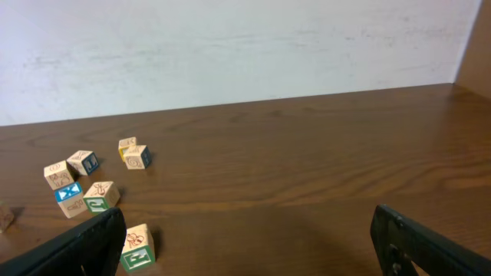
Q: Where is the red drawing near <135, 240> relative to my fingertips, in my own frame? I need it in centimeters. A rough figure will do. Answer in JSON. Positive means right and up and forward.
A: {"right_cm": -11, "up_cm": -13, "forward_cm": 12}
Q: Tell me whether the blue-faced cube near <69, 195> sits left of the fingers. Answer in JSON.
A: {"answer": true}
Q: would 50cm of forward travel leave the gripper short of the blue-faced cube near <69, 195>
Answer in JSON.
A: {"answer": false}
